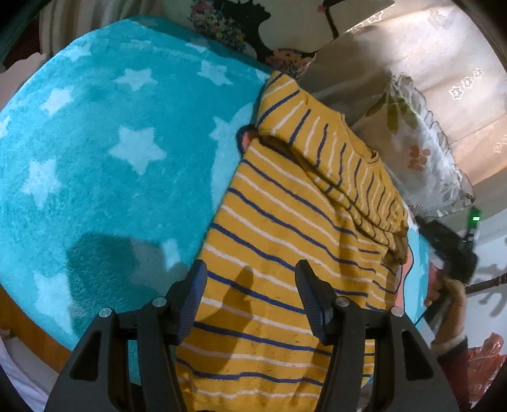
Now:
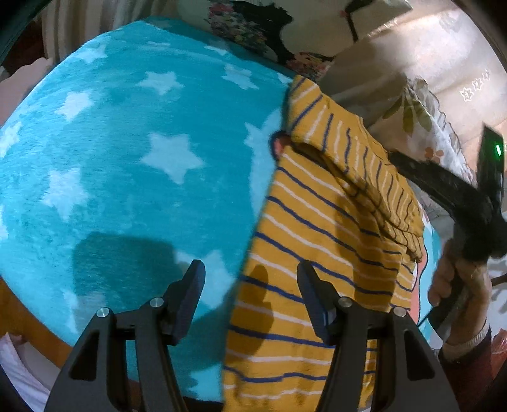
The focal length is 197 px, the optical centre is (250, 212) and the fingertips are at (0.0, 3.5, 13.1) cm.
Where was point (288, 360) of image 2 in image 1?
[247, 358]
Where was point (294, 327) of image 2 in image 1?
[252, 324]
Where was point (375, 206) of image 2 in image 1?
[351, 202]
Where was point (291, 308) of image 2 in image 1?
[248, 304]
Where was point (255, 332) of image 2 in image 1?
[213, 327]
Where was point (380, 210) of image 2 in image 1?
[356, 207]
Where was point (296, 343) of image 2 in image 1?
[255, 341]
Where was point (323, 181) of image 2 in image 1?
[291, 175]
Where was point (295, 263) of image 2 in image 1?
[255, 257]
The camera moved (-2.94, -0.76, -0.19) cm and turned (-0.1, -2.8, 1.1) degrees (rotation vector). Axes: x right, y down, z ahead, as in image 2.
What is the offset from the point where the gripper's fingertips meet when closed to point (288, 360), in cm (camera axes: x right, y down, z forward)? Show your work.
Match in image 1: (247, 358)
Lens distortion: too large to triangulate
Estimated depth ≈ 13.9 cm
Right of the camera ≈ 3.4 cm
Down from the camera ≈ 13.5 cm
Offset = (right, down, depth) − fingertips = (3.4, 13.5, 13.9) − (0.0, 3.5, 13.1) = (3.4, 10.0, 0.8) cm
Is that point where the fingertips would close? no
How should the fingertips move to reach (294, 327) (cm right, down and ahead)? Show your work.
Match in image 1: (252, 324)
Lens distortion: too large to triangulate
Estimated depth ≈ 15.3 cm
Right of the camera ≈ 3.9 cm
Down from the camera ≈ 10.4 cm
Offset = (right, down, depth) − fingertips = (3.9, 10.4, 15.3) − (0.0, 3.5, 13.1) = (3.9, 6.9, 2.2) cm
Is that point where the fingertips would close? no
